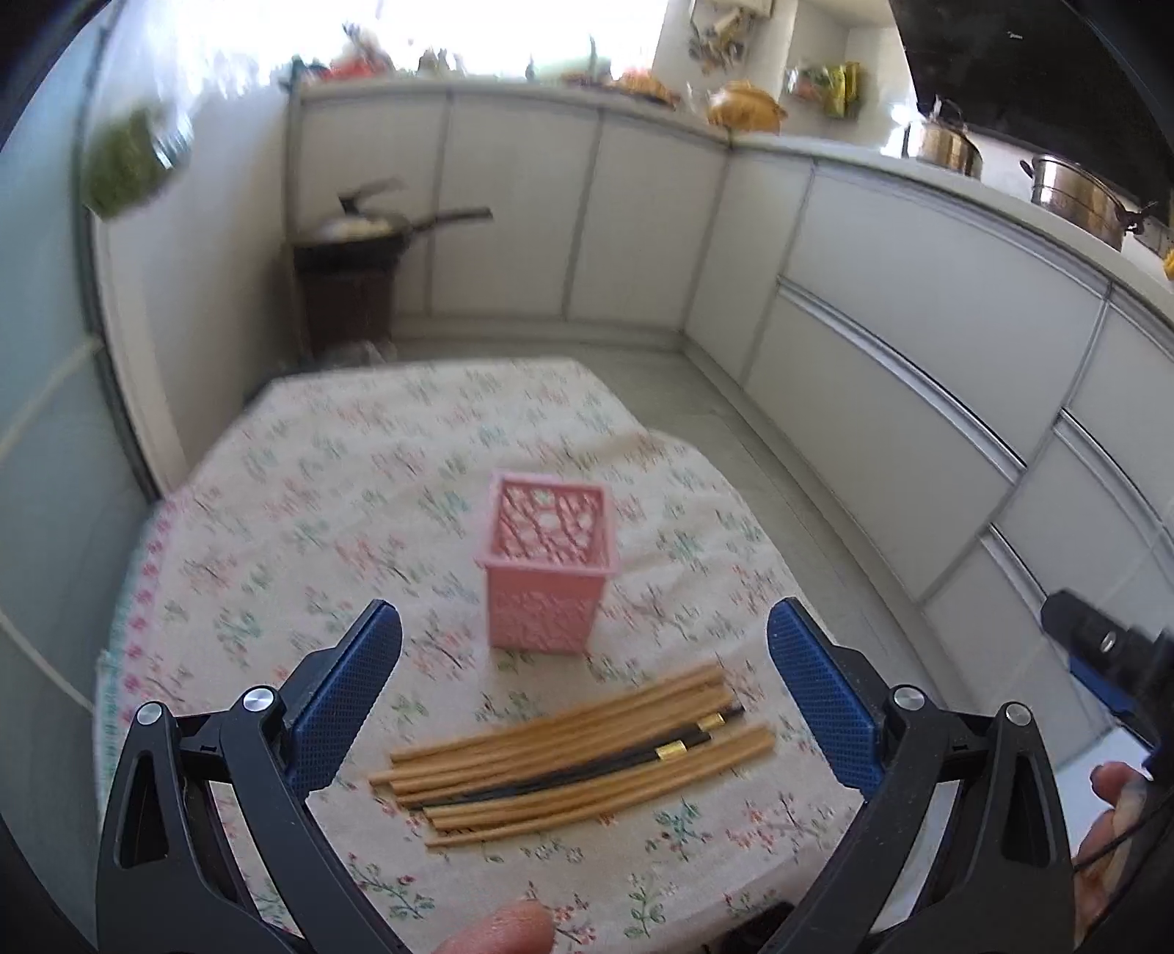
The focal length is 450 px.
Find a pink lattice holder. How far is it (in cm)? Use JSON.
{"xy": [547, 569], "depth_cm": 23.6}
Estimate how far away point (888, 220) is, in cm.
62.2
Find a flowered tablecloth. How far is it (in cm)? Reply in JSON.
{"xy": [309, 514], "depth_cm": 33.7}
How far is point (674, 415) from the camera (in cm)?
113.8
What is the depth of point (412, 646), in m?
0.28
